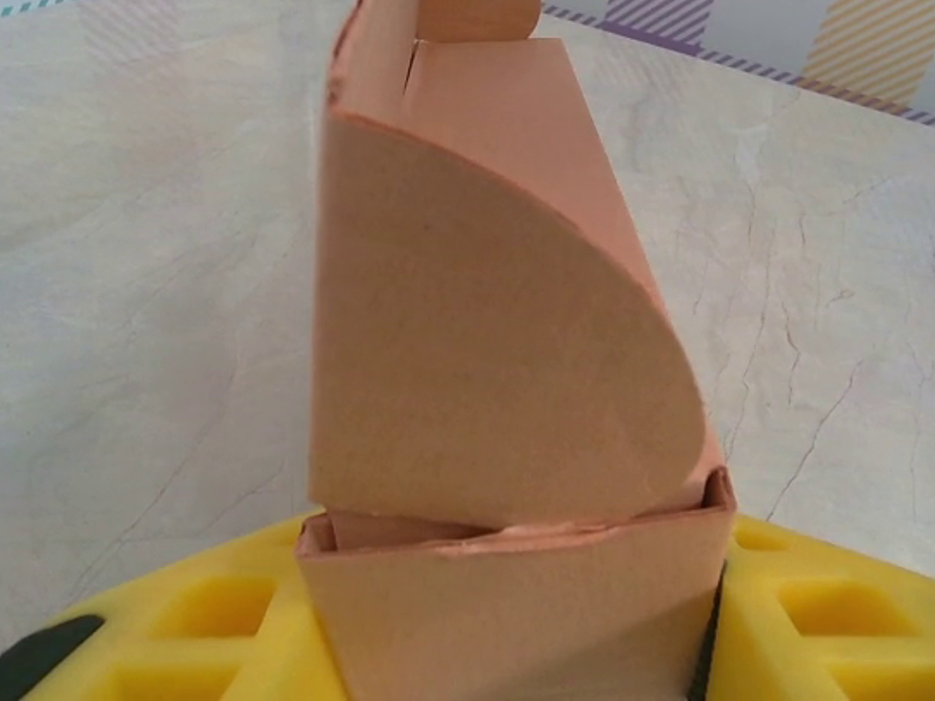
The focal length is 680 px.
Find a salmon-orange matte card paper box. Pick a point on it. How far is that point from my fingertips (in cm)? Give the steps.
Where the fingertips would meet: at (529, 545), depth ≈ 9.3 cm
Salmon-orange matte card paper box: at (520, 477), depth ≈ 5.8 cm
Forward = object depth - fingertip depth = 5.8 - 9.3 = -3.5 cm
Right of the fingertips ≈ -0.1 cm
Down from the fingertips ≈ -1.9 cm
Straight-line distance = √(forward² + right² + down²) = √((-3.5)² + (-0.1)² + (-1.9)²) = 4.0 cm
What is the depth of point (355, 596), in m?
0.061
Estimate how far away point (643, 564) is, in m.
0.063
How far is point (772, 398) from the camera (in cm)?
24.0
